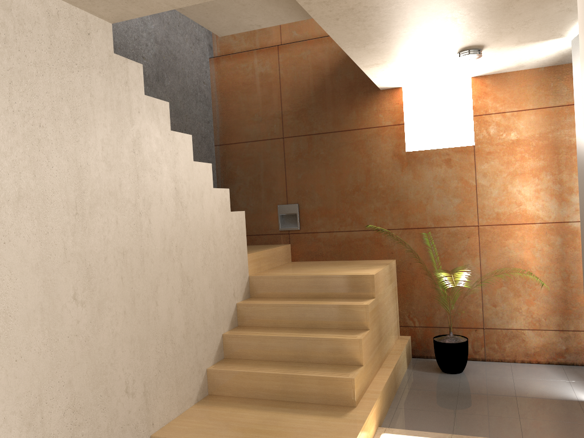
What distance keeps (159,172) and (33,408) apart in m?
1.48

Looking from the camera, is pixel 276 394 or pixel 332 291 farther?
pixel 332 291

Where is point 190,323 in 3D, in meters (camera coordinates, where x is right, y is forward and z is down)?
(-0.67, 3.35, 0.69)

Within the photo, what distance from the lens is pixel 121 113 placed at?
280 cm

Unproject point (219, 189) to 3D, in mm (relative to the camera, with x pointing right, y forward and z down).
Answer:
(-543, 3810, -226)

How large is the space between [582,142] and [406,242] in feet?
5.74

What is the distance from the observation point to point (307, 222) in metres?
5.06

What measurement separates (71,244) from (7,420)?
2.60 feet

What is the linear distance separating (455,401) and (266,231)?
2.44m

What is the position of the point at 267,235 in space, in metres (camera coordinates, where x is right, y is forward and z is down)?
(-0.26, 5.22, 0.17)

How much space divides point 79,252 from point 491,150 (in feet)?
11.4

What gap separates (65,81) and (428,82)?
10.6 feet

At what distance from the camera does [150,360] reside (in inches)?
116

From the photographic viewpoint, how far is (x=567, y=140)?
421 cm

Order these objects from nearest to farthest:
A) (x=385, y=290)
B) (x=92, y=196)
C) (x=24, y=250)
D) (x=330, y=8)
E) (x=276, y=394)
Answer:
(x=24, y=250) → (x=92, y=196) → (x=330, y=8) → (x=276, y=394) → (x=385, y=290)

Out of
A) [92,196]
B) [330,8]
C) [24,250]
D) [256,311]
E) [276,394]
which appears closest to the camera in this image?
[24,250]

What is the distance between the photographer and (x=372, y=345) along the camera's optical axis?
11.9 feet

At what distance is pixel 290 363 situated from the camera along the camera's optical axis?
353cm

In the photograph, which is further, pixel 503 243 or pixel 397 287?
pixel 397 287

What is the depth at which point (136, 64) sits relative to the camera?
2946 mm

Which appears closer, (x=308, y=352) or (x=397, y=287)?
(x=308, y=352)

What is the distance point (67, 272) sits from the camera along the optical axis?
2.39 m

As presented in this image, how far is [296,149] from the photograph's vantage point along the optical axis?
5.07 m
